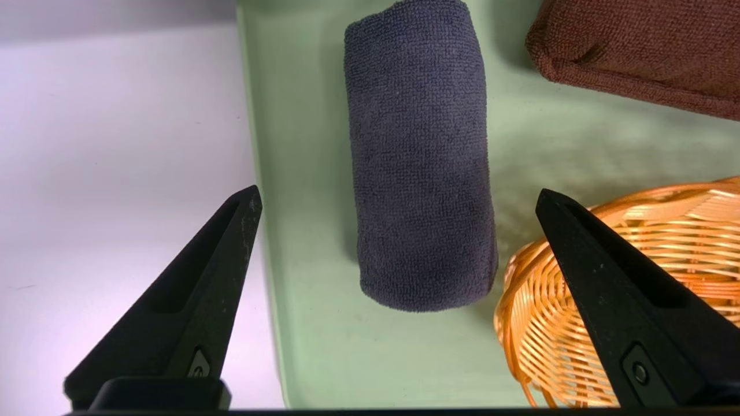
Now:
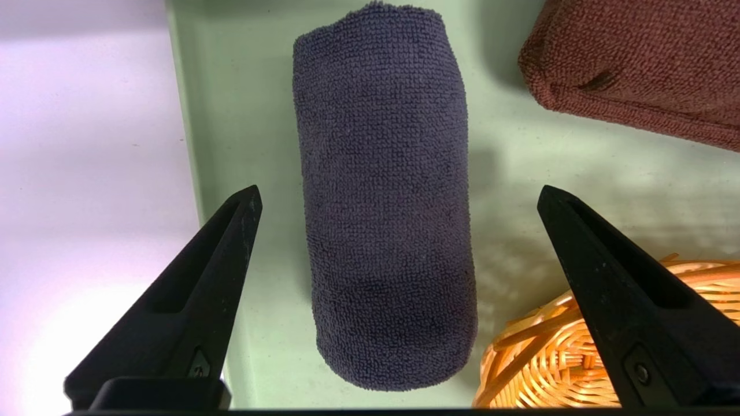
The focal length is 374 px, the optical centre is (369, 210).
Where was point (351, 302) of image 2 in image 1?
[397, 235]
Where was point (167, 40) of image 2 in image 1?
[235, 31]
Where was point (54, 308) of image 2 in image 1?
[121, 269]
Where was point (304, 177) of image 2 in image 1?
[354, 138]
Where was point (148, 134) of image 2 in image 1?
[211, 112]
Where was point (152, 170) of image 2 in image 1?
[213, 143]
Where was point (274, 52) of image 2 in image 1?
[322, 40]
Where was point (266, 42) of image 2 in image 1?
[316, 32]
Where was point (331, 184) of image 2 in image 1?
[381, 138]
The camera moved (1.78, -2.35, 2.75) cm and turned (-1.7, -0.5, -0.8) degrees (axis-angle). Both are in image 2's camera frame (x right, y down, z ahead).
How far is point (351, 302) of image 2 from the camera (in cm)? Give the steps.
Match in image 1: (397, 235)
Lens distortion: small
Corrected for the turn = (397, 235) rotated by (1.7, 0.5, 0.8) degrees = (400, 224)
Disparity in y = 224 − 302 = -78 px
Pixels from centre = 224 − 210 = 14 px
Depth = (focal length × move down − pixels from centre × move ahead) / disparity = (374 × (-2.35) − 14 × 2.75) / (-78) = (-878.9 − 38.5) / (-78) = -917.4 / (-78) = 11.8 cm
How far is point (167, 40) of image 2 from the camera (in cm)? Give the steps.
Match in image 1: (235, 31)
Lens distortion: small
Corrected for the turn = (235, 31) rotated by (1.7, 0.5, 0.8) degrees = (239, 16)
Disparity in x = 239 − 167 = 72 px
Pixels from centre = 239 − 369 = -130 px
Depth = (focal length × move right − pixels from centre × move ahead) / disparity = (374 × 1.78 − (-130) × 2.75) / 72 = (665.72 − (-357.5)) / 72 = 1023.22 / 72 = 14.2 cm
